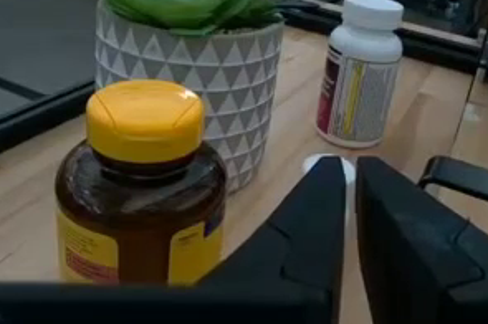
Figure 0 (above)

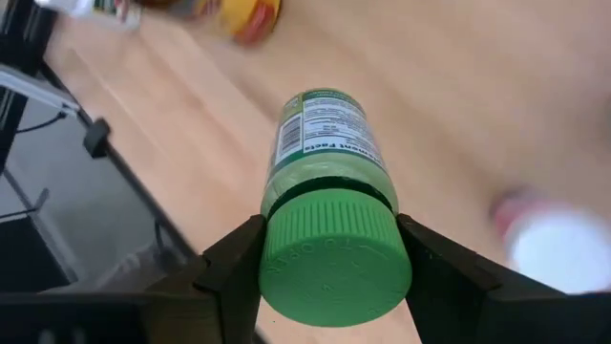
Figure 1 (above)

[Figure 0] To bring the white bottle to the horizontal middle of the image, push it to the left.
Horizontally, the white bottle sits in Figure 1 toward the right.
